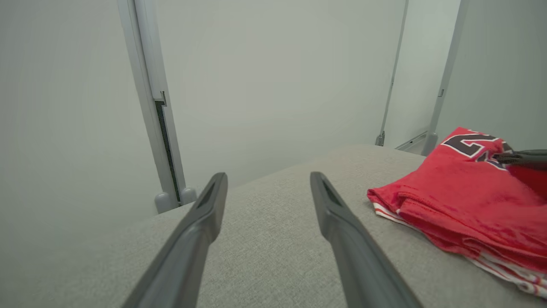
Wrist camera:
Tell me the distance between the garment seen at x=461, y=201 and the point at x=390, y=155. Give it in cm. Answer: 28.5cm.
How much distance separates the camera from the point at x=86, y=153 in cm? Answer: 45.1cm.
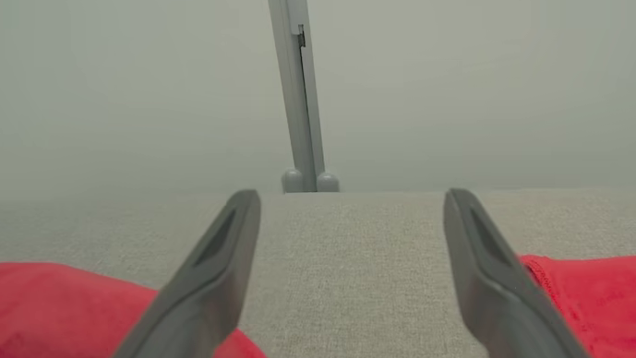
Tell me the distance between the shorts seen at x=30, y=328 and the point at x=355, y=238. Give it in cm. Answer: 25.5cm.
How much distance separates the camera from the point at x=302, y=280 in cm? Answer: 37.7cm.
